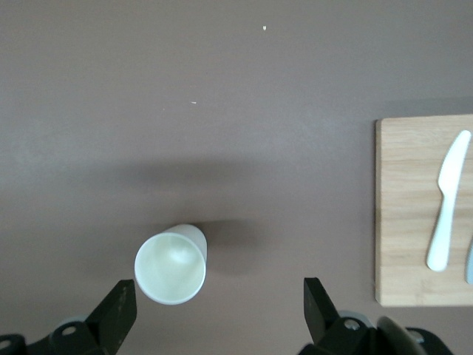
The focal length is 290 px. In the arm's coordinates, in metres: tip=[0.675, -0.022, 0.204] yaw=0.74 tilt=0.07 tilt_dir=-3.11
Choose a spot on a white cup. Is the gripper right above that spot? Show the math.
White cup: at (171, 259)
Spot straight below the gripper: (236, 213)
Error right in the picture ≈ -0.085 m
Error up in the picture ≈ -0.059 m
Picture right, in the arm's axes = (cos(yaw), sin(yaw)) = (cos(0.74), sin(0.74)) = (0.738, 0.674)
Picture up, in the arm's axes = (-sin(yaw), cos(yaw)) = (-0.674, 0.738)
Move = error right * picture right + error up * picture up = -0.085 * (0.738, 0.674) + (-0.059) * (-0.674, 0.738) = (-0.023, -0.101) m
New position = tip + move = (0.675, -0.022) + (-0.023, -0.101) = (0.652, -0.123) m
Distance to move = sqrt((-0.023)^2 + (-0.101)^2) = 0.104 m
Lined up (within 0.02 m)? 0.104 >= 0.02, so no
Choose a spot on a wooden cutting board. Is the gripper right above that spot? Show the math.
Wooden cutting board: at (412, 144)
Spot straight below the gripper: (236, 213)
Error right in the picture ≈ 0.216 m
Error up in the picture ≈ 0.085 m
Picture right, in the arm's axes = (cos(yaw), sin(yaw)) = (cos(0.74), sin(0.74)) = (0.738, 0.674)
Picture up, in the arm's axes = (-sin(yaw), cos(yaw)) = (-0.674, 0.738)
Move = error right * picture right + error up * picture up = 0.216 * (0.738, 0.674) + 0.085 * (-0.674, 0.738) = (0.102, 0.208) m
New position = tip + move = (0.675, -0.022) + (0.102, 0.208) = (0.777, 0.186) m
Distance to move = sqrt(0.102^2 + 0.208^2) = 0.232 m
Lined up (within 0.02 m)? 0.232 >= 0.02, so no
